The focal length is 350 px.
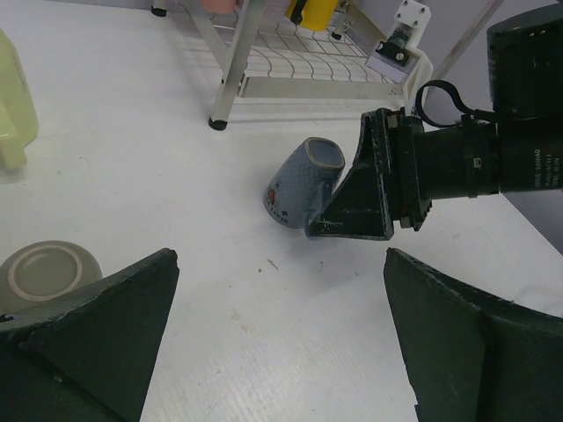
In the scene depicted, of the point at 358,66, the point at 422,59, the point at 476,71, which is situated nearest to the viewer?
the point at 422,59

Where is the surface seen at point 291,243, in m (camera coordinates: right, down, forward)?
(0.010, 0.031, 0.371)

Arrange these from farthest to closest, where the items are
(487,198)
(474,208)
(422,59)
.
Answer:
(487,198) > (474,208) > (422,59)

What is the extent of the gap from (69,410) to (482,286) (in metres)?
0.48

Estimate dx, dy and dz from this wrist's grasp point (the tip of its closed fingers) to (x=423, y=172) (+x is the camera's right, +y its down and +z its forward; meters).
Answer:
(0.110, -0.050, 0.117)

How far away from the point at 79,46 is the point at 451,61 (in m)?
0.55

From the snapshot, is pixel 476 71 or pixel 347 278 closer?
pixel 347 278

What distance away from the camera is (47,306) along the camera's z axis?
8.5 centimetres

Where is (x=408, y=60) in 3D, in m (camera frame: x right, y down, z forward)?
(0.097, -0.119, 0.263)

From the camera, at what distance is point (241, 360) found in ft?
0.92

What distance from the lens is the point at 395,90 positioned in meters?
0.54

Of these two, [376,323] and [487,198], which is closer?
[376,323]

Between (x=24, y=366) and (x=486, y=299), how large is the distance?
0.341 feet

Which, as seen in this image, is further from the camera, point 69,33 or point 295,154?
point 69,33

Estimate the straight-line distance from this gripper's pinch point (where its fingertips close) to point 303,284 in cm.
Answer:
20.5

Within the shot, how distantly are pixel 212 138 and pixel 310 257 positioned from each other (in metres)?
0.19

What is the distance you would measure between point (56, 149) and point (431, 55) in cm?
68.2

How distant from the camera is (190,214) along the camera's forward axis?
0.35 metres

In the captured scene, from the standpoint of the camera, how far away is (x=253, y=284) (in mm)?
326

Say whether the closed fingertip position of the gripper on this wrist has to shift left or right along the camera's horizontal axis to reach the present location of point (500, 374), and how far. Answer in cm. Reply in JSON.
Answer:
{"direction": "right", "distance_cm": 4.4}

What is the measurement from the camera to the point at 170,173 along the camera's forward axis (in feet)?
1.21

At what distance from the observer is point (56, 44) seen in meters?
0.42

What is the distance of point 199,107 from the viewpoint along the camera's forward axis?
1.469 feet

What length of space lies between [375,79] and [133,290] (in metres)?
0.70

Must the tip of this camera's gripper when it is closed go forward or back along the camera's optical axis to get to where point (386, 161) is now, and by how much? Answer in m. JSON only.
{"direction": "forward", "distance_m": 0.113}

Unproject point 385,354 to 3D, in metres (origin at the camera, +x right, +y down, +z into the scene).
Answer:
(0.101, 0.136, 0.333)

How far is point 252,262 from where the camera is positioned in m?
0.34
